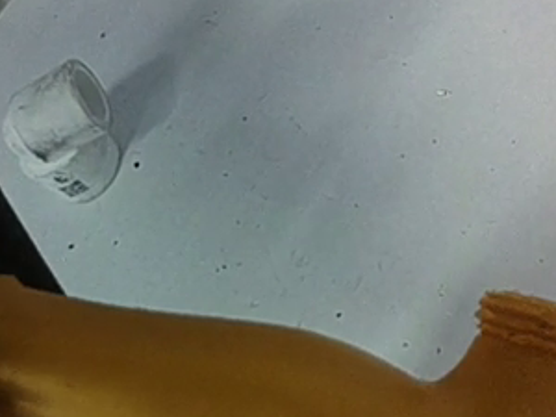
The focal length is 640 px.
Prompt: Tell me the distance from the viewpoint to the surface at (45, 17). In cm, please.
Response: The surface at (45, 17) sits about 35.1 cm away.

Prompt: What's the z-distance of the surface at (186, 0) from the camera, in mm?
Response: 313 mm, roughly.

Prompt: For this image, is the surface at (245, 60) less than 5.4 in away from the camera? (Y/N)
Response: N

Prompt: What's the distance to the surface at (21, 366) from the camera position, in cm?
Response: Around 6.6 cm.

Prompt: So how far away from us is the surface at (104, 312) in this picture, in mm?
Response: It's roughly 73 mm from the lens.

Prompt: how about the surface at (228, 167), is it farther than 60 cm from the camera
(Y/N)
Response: N

